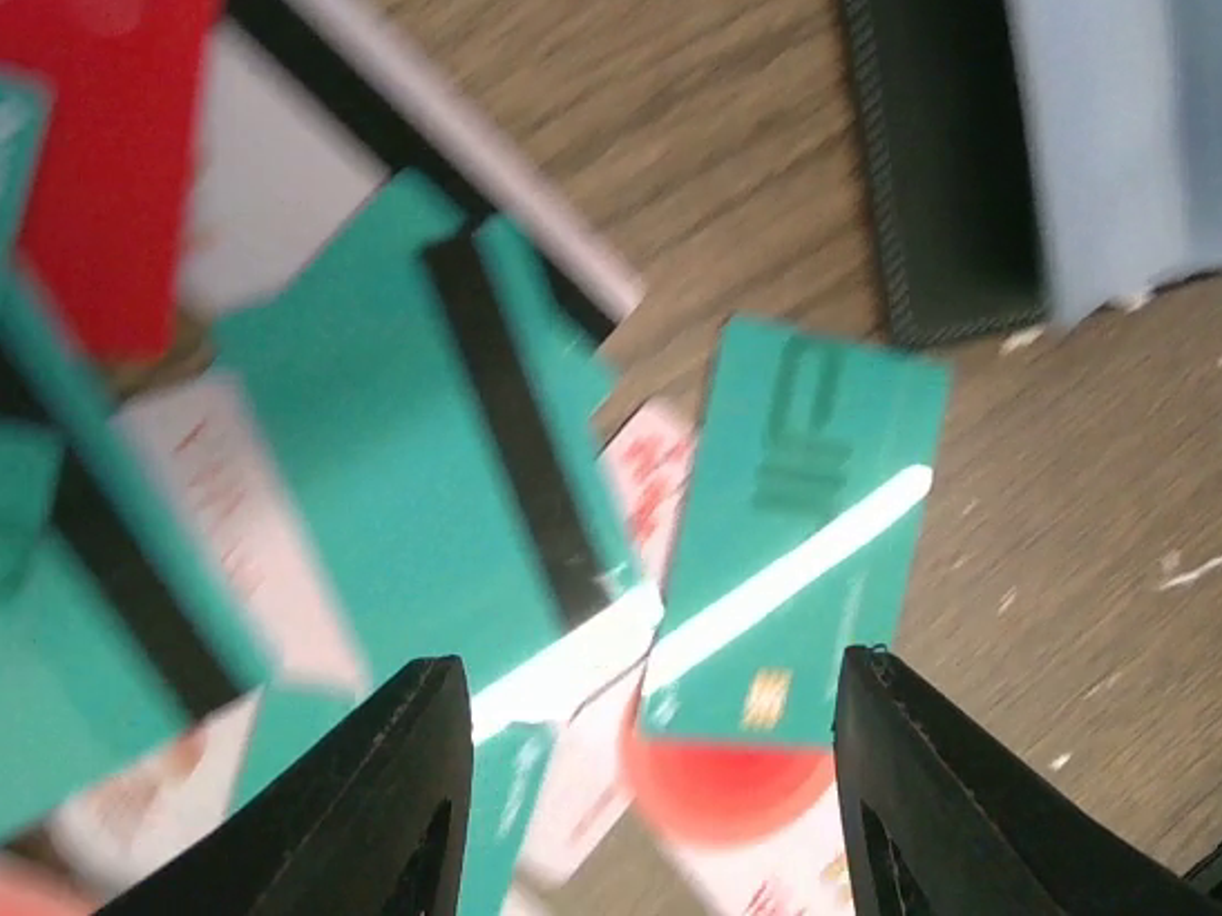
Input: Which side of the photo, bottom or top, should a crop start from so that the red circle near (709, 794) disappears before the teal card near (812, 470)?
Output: Bottom.
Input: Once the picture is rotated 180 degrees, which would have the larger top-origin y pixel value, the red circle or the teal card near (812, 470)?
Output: The teal card.
